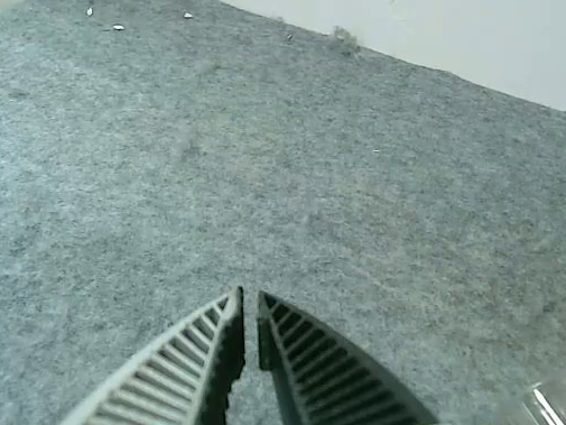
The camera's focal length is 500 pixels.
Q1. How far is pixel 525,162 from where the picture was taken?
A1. 41.3cm

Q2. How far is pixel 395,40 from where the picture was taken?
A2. 54.9cm

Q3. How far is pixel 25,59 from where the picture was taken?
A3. 45.6cm

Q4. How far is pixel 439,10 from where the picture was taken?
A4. 50.9cm

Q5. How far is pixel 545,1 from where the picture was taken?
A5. 45.4cm

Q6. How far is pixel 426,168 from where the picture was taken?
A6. 39.6cm

